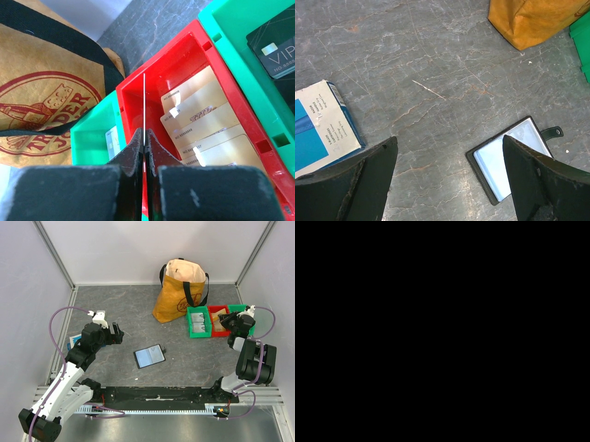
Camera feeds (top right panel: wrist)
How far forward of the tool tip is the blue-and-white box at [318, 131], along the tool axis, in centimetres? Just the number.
7.2

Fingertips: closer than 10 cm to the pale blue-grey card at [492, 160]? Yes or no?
no

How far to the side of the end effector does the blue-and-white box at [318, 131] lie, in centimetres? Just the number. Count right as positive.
-18.1

